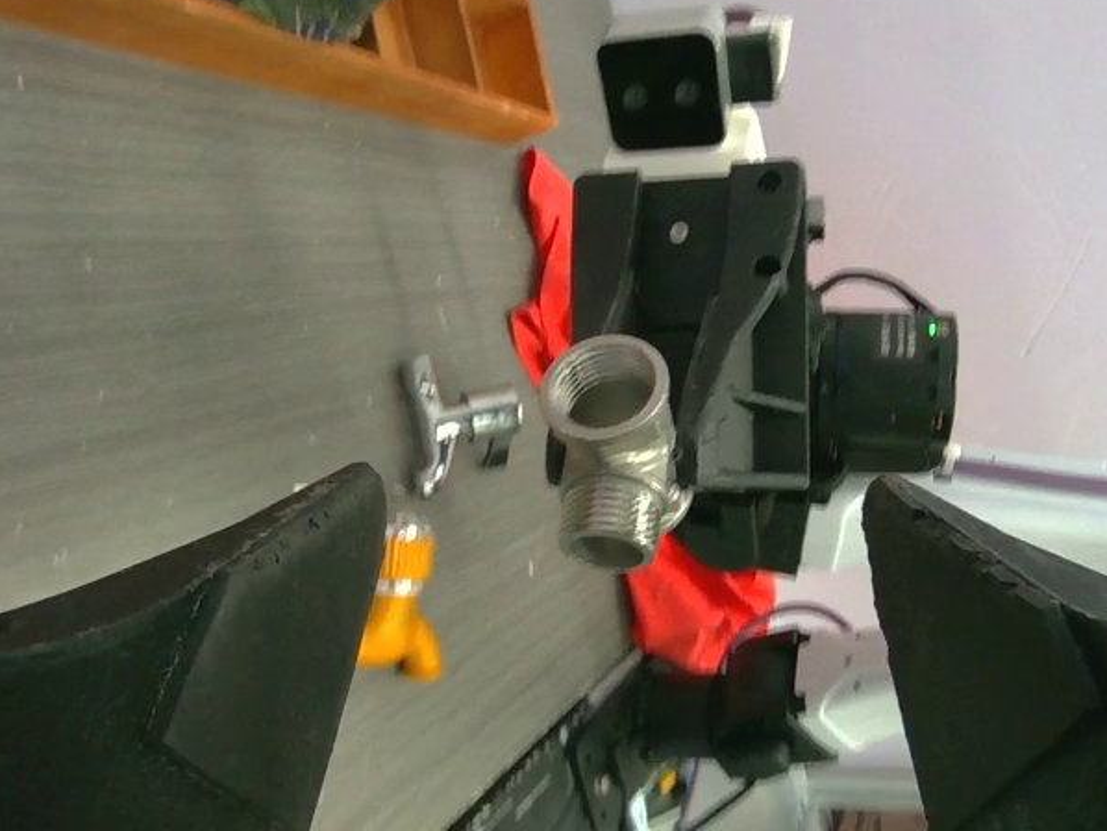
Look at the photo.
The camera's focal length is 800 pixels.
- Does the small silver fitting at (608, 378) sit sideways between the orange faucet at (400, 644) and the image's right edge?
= yes
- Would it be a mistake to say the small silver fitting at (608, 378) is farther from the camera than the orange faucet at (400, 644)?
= yes
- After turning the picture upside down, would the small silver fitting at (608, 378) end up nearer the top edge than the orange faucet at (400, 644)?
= no
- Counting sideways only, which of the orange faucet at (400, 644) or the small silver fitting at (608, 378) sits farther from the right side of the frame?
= the orange faucet
